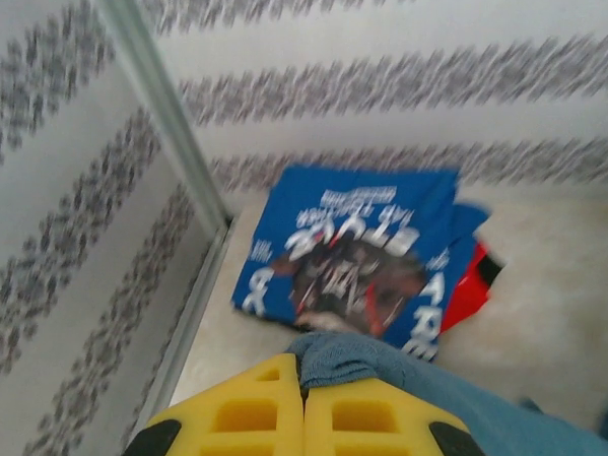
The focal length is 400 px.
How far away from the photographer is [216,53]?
51.5cm

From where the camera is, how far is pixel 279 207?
0.50 m

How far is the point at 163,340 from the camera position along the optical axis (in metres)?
0.59

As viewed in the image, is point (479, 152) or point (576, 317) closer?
point (576, 317)

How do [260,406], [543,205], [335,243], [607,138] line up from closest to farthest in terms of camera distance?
[260,406]
[335,243]
[607,138]
[543,205]

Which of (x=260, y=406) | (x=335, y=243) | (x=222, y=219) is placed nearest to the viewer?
(x=260, y=406)

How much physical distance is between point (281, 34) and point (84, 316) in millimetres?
401

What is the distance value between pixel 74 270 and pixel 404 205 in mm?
368

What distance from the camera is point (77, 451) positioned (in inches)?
16.89

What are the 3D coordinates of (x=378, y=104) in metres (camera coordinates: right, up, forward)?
(0.098, 0.164, 0.532)

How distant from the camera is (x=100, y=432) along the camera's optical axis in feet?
1.52

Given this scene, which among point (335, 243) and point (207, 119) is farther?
point (207, 119)

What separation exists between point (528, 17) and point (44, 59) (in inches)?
19.83

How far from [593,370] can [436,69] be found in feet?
1.24

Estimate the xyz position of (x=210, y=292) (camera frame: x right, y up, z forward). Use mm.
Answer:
(-142, -99, 606)

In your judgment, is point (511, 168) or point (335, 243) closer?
point (335, 243)

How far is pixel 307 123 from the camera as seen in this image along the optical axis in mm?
570

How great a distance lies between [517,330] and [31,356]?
0.52 m

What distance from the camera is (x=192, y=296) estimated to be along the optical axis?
648mm

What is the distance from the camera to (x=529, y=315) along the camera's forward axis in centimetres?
47.6

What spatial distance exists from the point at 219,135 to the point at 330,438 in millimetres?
592

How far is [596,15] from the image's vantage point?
41.7 centimetres

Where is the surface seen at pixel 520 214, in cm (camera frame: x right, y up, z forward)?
(31.8, 1.9, 58.5)
